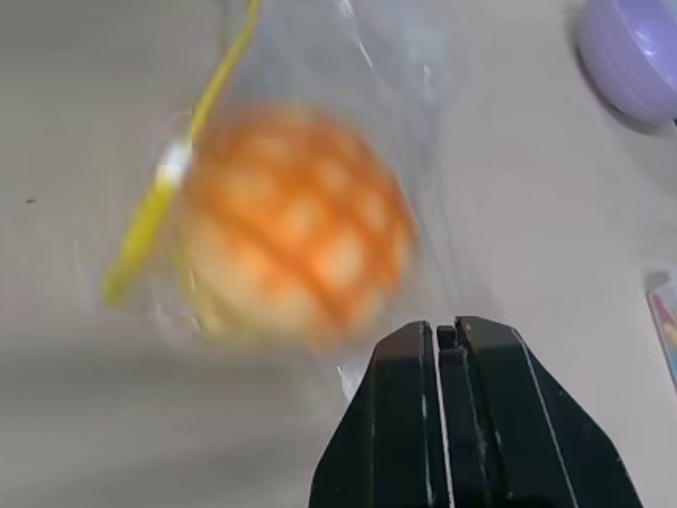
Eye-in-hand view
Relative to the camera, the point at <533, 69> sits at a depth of 43 cm.
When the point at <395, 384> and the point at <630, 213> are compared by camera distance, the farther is the point at <630, 213>.
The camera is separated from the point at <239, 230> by 19 cm.
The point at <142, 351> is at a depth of 19 cm.
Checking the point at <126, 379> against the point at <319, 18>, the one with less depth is the point at <126, 379>.
